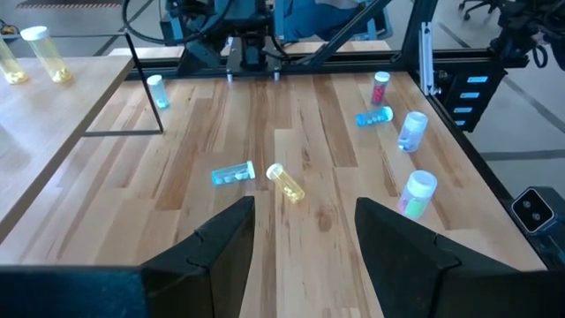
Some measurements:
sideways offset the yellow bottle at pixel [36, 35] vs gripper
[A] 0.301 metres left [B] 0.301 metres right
A
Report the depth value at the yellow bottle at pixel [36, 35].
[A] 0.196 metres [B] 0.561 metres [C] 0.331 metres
C
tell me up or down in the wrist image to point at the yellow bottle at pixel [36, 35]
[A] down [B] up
B
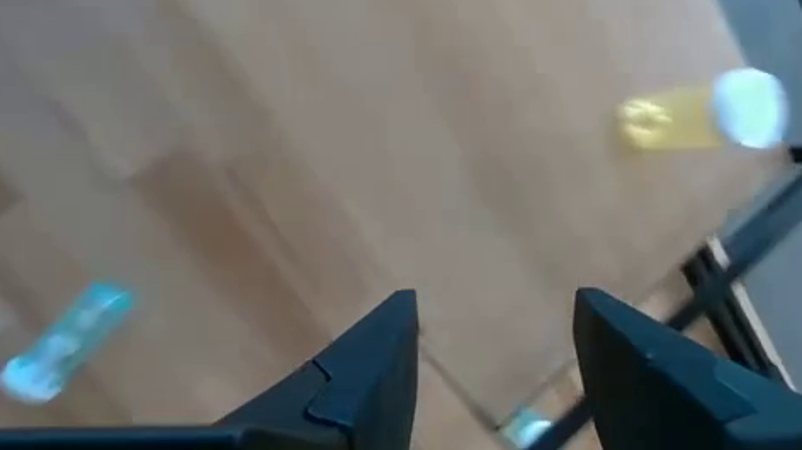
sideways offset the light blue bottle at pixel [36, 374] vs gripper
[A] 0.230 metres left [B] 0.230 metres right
A
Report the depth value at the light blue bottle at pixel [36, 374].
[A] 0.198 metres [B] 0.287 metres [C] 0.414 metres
B
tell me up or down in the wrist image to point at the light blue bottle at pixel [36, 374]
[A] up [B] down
B
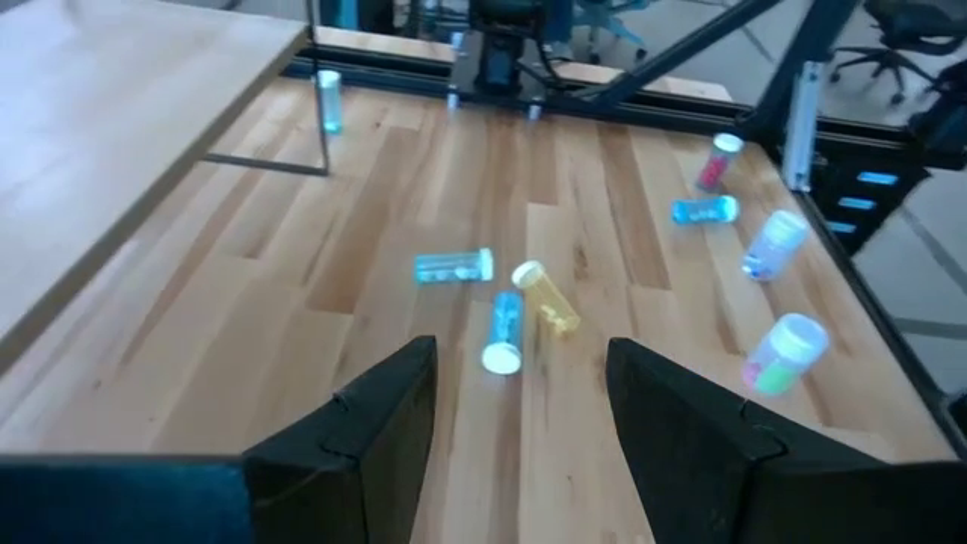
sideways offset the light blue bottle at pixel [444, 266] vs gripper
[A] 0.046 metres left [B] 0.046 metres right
A
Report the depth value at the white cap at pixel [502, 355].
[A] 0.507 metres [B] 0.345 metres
B
